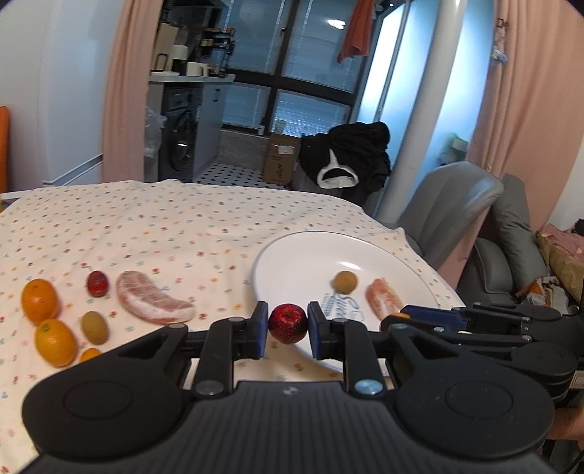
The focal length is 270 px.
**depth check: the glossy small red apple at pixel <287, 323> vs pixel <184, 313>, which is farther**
Pixel <184, 313>

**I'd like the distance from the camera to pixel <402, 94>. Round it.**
Approx. 1.4 m

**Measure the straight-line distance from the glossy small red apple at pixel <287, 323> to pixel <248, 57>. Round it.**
Approx. 2.9 m

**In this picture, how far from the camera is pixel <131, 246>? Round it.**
Approx. 0.3 m

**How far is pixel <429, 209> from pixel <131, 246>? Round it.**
Approx. 1.2 m

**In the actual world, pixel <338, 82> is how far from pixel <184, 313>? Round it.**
Approx. 2.7 m

